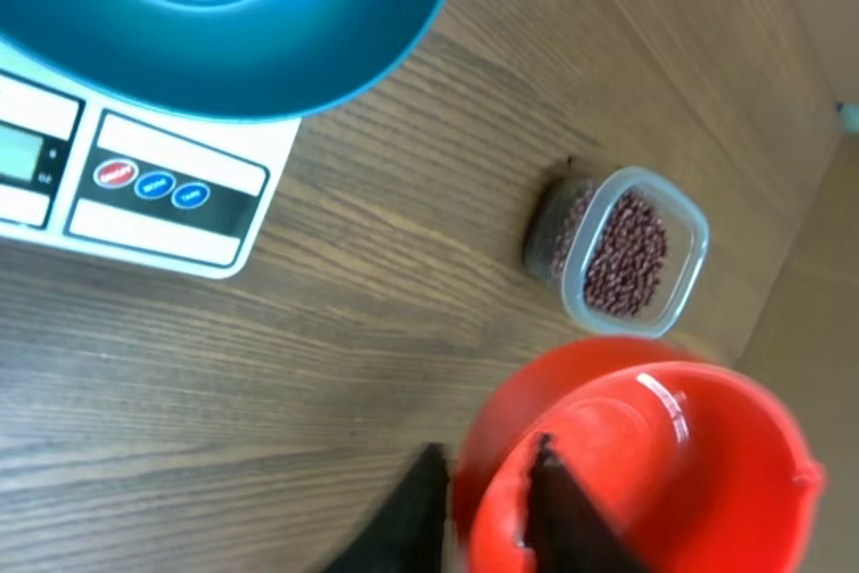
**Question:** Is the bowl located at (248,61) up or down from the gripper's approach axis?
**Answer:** Up.

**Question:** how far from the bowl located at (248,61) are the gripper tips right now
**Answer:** 18.2 centimetres.

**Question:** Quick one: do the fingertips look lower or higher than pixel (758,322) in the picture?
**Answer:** Lower.

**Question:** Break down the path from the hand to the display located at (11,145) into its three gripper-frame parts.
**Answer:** 17.9 centimetres left, 3.6 centimetres up, 12.2 centimetres forward.

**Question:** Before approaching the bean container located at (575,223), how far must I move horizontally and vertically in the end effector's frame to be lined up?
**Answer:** 5.5 centimetres right, 4.7 centimetres down.

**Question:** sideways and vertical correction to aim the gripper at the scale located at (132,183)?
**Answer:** 15.4 centimetres left, 1.6 centimetres up.

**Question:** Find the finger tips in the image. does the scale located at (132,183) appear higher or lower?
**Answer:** Higher.

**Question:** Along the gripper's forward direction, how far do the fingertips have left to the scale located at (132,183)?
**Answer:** 14.3 centimetres.

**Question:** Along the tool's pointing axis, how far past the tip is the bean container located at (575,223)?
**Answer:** 27.4 centimetres.

